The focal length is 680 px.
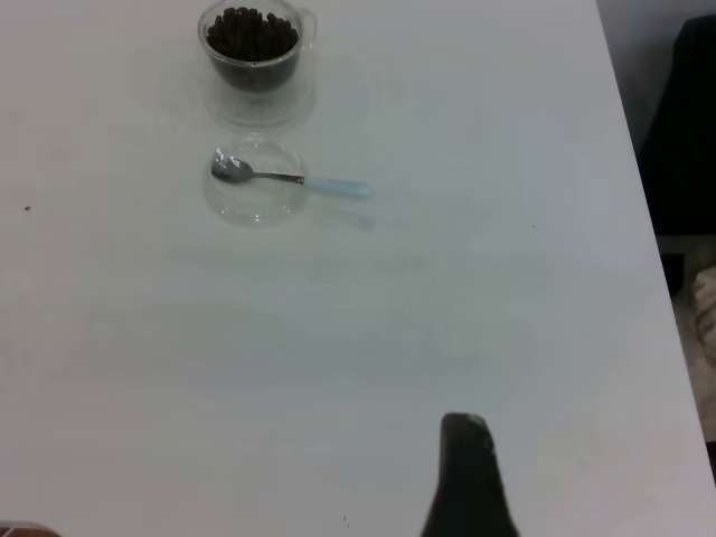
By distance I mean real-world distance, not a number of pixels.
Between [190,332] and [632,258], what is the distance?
1.136 feet

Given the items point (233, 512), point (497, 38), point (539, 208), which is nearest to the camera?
point (233, 512)

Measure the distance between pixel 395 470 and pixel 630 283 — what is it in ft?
0.780

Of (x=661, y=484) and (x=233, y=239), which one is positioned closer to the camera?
(x=661, y=484)

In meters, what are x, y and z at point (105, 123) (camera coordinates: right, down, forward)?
(-0.209, -0.128, 0.583)

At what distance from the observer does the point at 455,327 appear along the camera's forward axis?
1.657 feet

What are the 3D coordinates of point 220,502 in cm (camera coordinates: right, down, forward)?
(-8.3, 14.5, 43.5)

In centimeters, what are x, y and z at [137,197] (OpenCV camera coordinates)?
(-17.2, -6.2, 54.7)

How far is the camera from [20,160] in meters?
0.557

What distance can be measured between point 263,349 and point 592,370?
0.237 metres

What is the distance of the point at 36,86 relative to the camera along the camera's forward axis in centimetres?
59.9

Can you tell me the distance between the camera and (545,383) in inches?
19.15

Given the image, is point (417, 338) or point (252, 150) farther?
point (252, 150)

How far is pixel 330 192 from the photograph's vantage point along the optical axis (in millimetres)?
561

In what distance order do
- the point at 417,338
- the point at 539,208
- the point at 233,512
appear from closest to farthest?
1. the point at 233,512
2. the point at 417,338
3. the point at 539,208

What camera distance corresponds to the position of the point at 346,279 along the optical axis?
0.521 metres

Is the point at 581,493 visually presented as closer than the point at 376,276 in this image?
Yes

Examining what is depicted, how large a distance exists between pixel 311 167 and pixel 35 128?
233 mm

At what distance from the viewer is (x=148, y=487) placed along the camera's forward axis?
0.437 m

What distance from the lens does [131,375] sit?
473 mm

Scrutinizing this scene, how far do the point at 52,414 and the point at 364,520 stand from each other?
0.217 metres

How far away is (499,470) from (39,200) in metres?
0.400

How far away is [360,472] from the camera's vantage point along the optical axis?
44.9cm
